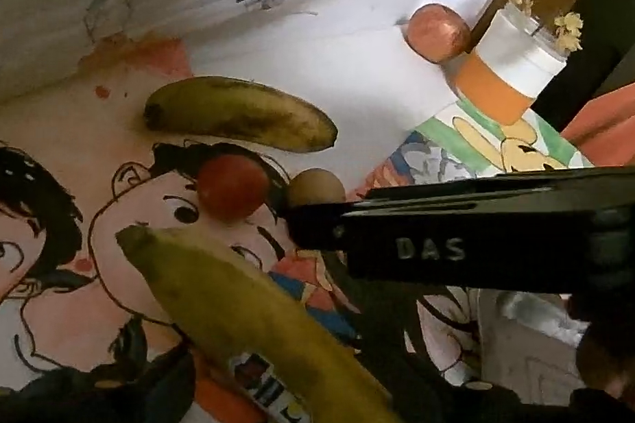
Assuming identical actual sizes, which would cover fewer pixels: the red cherry tomato at pixel <232, 184> or the small brown round fruit at pixel <438, 35>? The small brown round fruit.
If a slot were cut just big enough for the red cherry tomato at pixel <232, 184> to pass through lying flat, could the small brown round fruit at pixel <438, 35> also pass through it? No.
If the picture were mirrored vertically, on which side of the yellow banana at pixel <202, 106> would the small brown round fruit at pixel <438, 35> show up, left or right? Right.
If this photo were mirrored horizontally, would the small brown round fruit at pixel <438, 35> appear to the left or right of the yellow banana at pixel <202, 106>? Left.
Suppose a depth sensor's output is colored so far things are bright and near things are dark. Which of the red cherry tomato at pixel <232, 184> or the small brown round fruit at pixel <438, 35> shows up darker? The red cherry tomato.
To describe the red cherry tomato at pixel <232, 184> compared to the small brown round fruit at pixel <438, 35> in real life, which word is inaccurate, smaller or bigger? Bigger.
